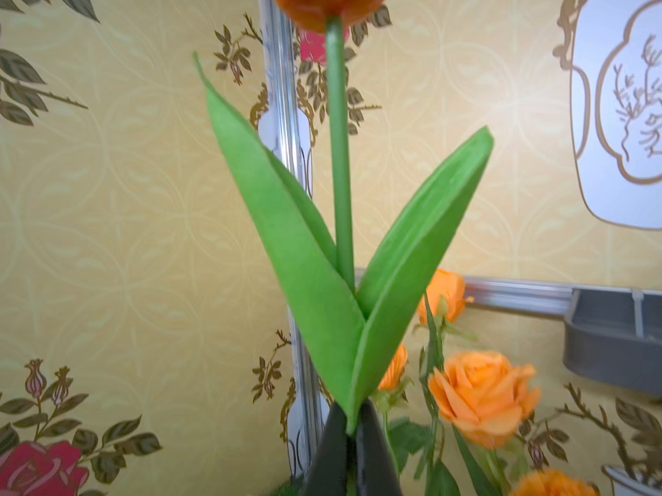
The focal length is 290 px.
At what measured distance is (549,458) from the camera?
0.35 m

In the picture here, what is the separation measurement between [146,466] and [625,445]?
648 millimetres

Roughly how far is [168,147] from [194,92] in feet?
0.34

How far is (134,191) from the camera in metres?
0.46

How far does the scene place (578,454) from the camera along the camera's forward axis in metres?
0.33

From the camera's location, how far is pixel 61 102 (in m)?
0.40

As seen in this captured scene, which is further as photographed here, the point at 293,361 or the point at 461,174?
the point at 293,361

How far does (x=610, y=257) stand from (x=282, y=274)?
38.6cm

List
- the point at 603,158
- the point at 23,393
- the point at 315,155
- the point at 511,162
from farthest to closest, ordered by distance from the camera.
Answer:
the point at 315,155
the point at 23,393
the point at 511,162
the point at 603,158

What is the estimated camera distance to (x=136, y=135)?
457mm

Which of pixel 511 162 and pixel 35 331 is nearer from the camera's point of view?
pixel 511 162

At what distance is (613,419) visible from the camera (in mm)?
310

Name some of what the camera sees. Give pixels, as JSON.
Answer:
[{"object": "orange tulip", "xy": [338, 166]}]

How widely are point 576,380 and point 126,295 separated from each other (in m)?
0.61

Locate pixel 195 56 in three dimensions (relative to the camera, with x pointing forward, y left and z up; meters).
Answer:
(0.504, 0.226, 0.301)

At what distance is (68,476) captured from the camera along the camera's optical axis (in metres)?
0.41

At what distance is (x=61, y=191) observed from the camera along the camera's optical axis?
0.40 metres

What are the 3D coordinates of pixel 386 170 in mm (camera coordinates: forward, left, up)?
(475, -94, 120)
